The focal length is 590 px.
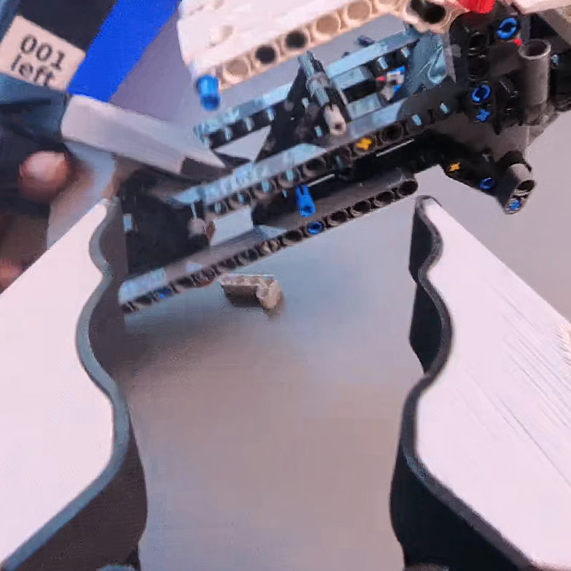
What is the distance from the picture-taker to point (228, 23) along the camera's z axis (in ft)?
0.48

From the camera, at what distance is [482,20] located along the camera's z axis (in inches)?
5.40

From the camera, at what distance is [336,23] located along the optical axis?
0.14 meters

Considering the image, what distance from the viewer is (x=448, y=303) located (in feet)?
0.33

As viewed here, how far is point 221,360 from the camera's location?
0.28 m

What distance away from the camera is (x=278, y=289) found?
0.29 metres
